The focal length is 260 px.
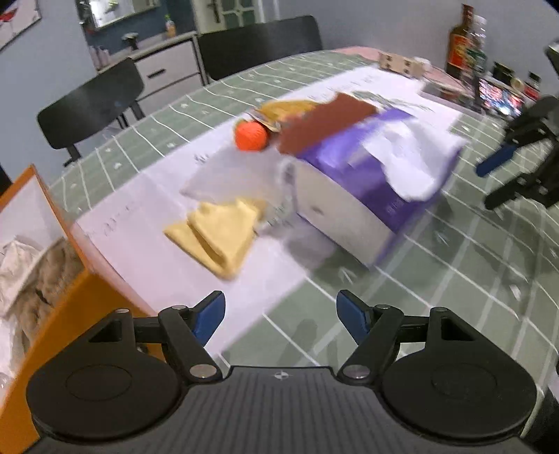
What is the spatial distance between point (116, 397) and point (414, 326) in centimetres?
9.5

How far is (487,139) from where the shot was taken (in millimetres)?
330

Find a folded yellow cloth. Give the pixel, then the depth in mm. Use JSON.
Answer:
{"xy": [224, 238], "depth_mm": 234}

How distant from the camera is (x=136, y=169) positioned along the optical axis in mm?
353

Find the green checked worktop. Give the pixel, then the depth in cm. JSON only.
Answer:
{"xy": [437, 279], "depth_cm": 19.5}

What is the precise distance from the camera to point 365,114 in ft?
0.85

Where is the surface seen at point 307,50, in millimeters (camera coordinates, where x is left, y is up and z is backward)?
(-83, 579, -677)

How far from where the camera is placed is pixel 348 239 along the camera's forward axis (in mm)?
204

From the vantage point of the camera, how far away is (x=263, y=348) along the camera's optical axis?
0.595 ft

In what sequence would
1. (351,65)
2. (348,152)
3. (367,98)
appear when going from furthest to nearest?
(351,65)
(367,98)
(348,152)

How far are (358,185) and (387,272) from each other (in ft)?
0.28

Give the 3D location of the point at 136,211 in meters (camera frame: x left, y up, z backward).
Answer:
(0.182, 0.027, -0.291)

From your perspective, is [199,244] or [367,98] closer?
[199,244]

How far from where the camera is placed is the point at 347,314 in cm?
12.2

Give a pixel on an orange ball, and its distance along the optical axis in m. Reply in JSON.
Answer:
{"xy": [251, 137], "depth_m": 0.309}

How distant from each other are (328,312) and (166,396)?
16.1 cm

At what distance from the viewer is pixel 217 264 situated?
22.5 centimetres

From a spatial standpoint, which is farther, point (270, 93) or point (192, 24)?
point (192, 24)

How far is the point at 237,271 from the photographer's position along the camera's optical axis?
22.3 centimetres

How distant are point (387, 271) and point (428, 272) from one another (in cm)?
3.8
